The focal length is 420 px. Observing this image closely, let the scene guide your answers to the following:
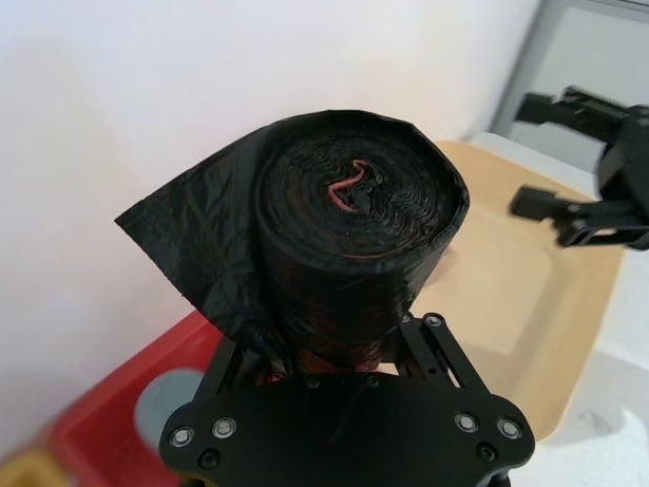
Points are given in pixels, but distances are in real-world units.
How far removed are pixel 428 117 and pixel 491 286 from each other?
0.242 meters

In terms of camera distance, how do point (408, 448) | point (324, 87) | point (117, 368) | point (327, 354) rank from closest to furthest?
1. point (408, 448)
2. point (327, 354)
3. point (117, 368)
4. point (324, 87)

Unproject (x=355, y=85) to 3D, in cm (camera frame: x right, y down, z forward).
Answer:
(2.9, -14.9, 38.9)

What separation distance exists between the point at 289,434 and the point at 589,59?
83.3cm

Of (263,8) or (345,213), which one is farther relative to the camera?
(263,8)

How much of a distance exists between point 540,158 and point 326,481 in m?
0.808

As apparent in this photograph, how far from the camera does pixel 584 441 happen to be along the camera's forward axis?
0.379 m

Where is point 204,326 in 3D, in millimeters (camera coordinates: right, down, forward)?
(-96, 66, 329)

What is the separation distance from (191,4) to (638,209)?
245mm

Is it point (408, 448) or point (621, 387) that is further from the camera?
point (621, 387)

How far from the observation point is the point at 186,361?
318 mm

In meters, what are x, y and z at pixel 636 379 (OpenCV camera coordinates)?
(0.327, 0.143, 0.435)

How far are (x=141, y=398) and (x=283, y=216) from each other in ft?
0.713

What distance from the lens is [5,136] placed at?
167 millimetres

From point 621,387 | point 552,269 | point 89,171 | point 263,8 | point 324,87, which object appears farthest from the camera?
point 552,269

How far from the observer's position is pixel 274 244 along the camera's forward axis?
9.6 centimetres

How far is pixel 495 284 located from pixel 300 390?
45.1cm

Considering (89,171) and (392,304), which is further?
(89,171)

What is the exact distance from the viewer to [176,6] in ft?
0.673

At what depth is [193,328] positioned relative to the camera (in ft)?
1.058

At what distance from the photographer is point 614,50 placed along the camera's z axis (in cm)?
67.9

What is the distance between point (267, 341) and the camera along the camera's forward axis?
0.118 meters

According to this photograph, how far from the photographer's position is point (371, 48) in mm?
382
